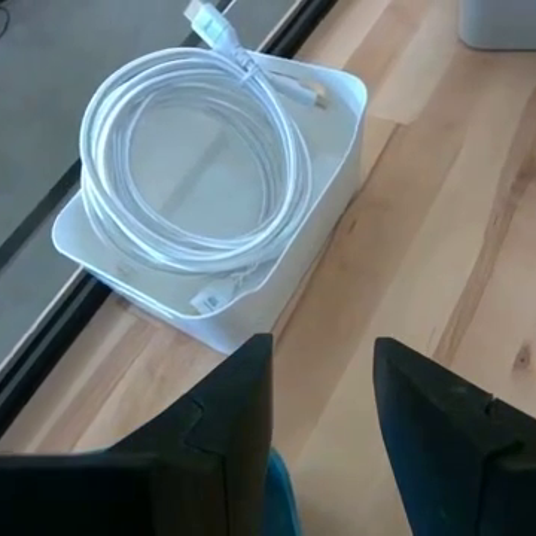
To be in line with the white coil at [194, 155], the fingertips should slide 3.1 inches to the left.
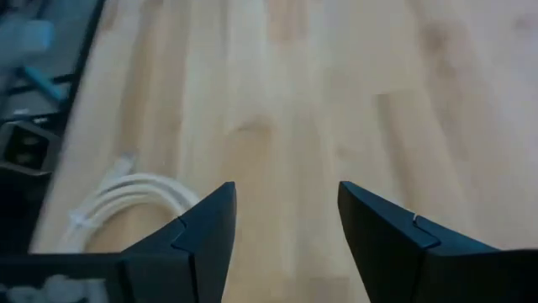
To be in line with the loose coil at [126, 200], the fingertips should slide 5.4 inches to the left.
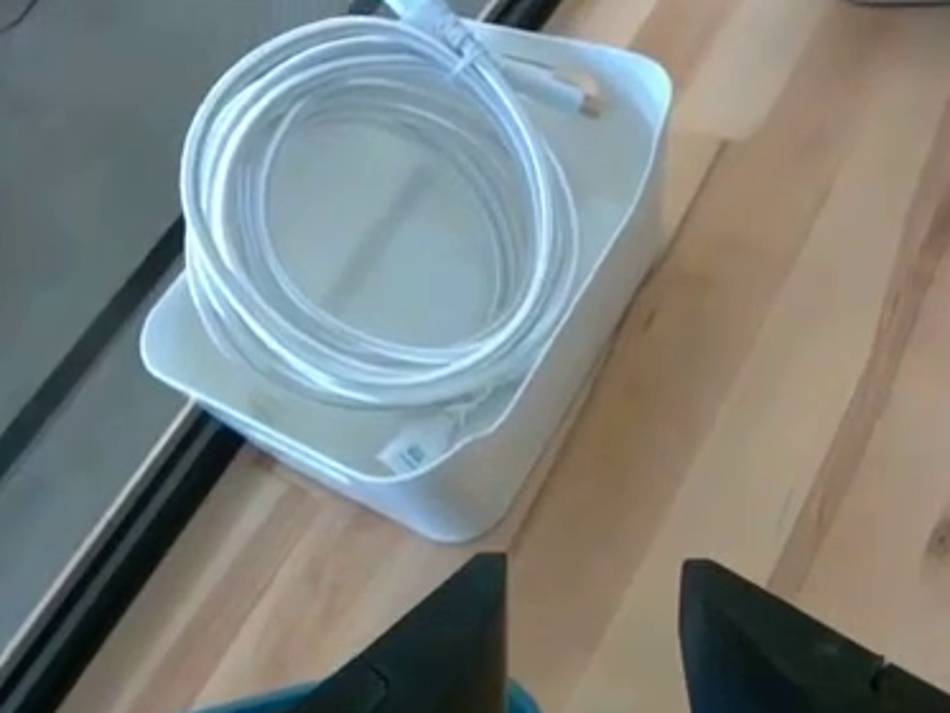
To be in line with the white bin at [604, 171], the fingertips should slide 0.9 inches to the right.
